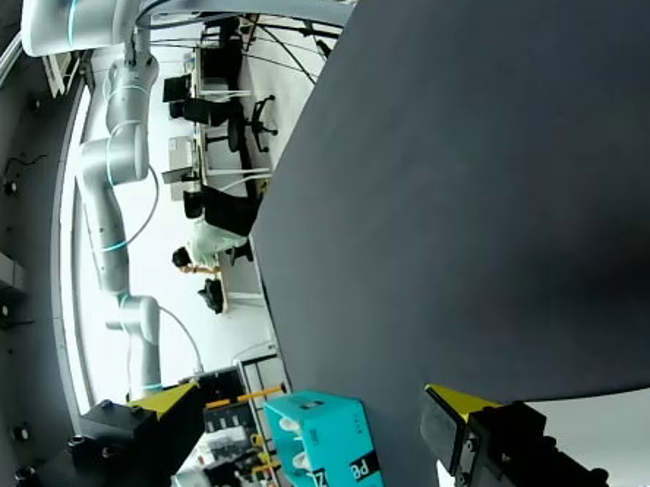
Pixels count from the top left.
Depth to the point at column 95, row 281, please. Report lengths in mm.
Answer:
2817mm
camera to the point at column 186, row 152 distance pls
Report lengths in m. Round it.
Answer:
3.85m
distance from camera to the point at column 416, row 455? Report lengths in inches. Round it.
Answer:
18in
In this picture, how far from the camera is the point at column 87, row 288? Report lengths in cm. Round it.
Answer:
274cm
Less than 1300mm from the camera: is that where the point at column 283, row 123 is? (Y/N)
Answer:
N
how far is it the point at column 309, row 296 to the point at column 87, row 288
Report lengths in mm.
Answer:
3303mm
